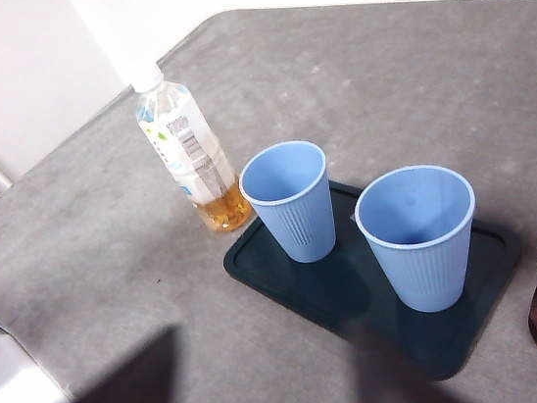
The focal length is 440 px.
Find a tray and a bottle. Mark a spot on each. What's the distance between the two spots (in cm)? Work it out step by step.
Tray: at (339, 289), depth ≈ 43.2 cm
Bottle: at (170, 118), depth ≈ 42.6 cm
Gap across the image ≈ 23.4 cm
Depth gap = 43.2 - 42.6 = 0.6 cm
Straight-line distance = √(gap across the image² + depth gap²) = √(23.4² + 0.6²) = 23.4 cm
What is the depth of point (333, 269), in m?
0.451
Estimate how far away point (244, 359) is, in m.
0.424
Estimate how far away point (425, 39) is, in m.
0.656
